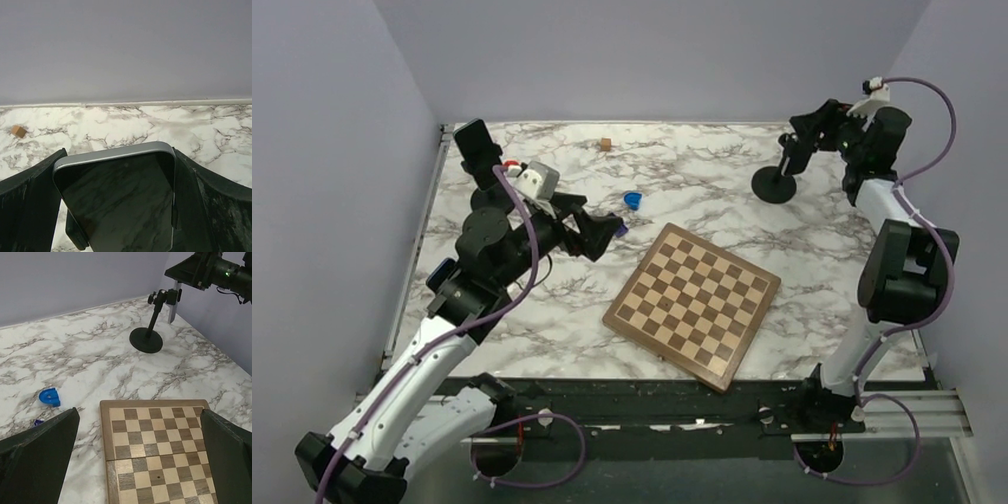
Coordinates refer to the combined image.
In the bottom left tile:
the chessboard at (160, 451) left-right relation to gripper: Right
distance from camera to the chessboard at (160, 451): 465 mm
